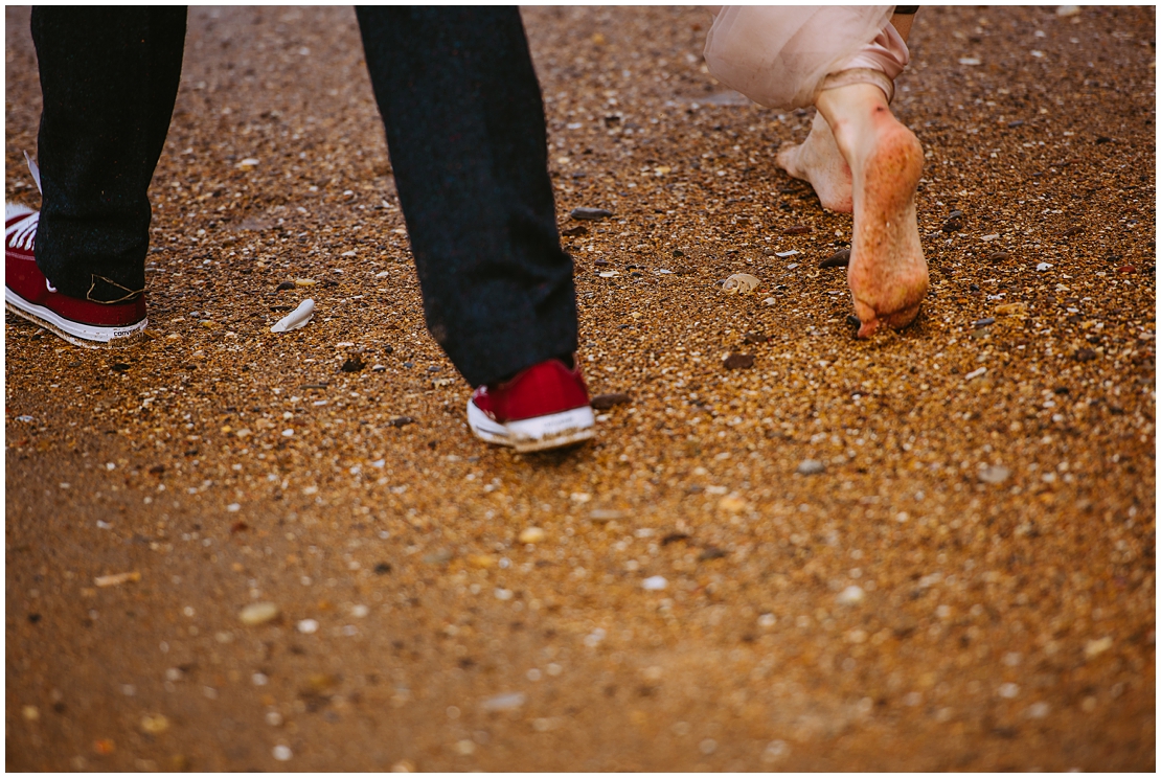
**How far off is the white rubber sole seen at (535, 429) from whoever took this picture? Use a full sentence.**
The white rubber sole seen at (535, 429) has a depth from the camera of 1.24 meters.

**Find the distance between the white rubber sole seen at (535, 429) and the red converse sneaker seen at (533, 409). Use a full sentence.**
In the real scene, the white rubber sole seen at (535, 429) and the red converse sneaker seen at (533, 409) are separated by 0.02 meters, point to point.

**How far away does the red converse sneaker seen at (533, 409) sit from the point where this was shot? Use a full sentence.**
The distance from the camera to the red converse sneaker seen at (533, 409) is 1.23 meters.

